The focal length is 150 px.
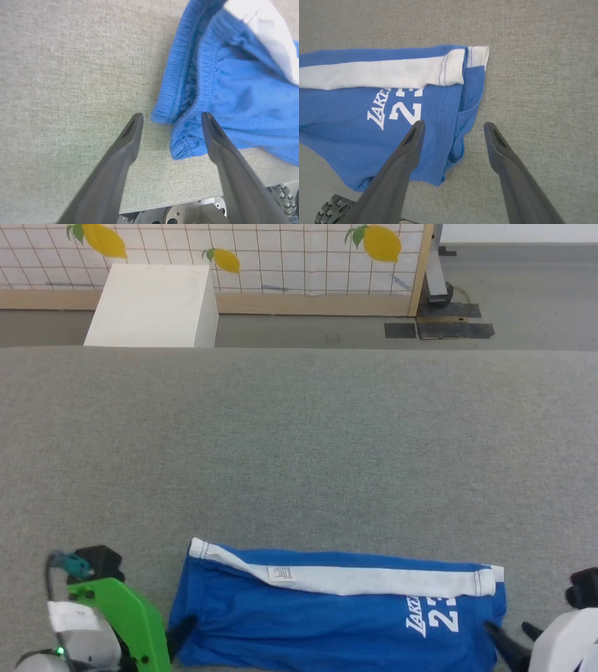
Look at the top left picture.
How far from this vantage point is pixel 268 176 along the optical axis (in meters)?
0.18

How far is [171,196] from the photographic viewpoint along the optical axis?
0.487ft

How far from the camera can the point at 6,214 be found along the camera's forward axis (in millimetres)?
124

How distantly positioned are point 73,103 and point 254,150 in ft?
0.65

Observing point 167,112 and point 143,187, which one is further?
point 143,187

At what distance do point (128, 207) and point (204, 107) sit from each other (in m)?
0.11

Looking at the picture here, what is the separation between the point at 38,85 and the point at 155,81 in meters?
0.08

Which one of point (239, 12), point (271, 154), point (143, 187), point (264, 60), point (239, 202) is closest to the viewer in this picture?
point (239, 202)

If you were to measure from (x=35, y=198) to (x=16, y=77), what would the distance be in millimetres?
92

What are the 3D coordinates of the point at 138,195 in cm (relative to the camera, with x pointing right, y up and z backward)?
(-1.0, -7.6, -14.3)

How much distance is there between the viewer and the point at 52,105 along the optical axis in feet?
0.38

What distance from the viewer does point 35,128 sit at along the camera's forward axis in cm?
11.5

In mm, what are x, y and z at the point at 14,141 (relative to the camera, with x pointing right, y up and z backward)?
(-94, -21, -114)

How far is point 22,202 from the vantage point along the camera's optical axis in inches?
4.89

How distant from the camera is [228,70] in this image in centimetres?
11.9

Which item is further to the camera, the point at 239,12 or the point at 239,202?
the point at 239,12

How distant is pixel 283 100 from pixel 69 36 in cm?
18.3

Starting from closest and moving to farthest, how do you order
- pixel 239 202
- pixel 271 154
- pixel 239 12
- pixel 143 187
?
pixel 239 202, pixel 239 12, pixel 143 187, pixel 271 154

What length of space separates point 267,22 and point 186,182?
14.7cm

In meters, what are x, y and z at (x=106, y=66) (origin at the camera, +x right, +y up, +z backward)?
(-0.032, 0.034, -0.117)

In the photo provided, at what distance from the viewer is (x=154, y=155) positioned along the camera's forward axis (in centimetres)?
13.7

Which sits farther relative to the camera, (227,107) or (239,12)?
(227,107)

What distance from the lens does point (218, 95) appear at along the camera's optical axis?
0.384 feet
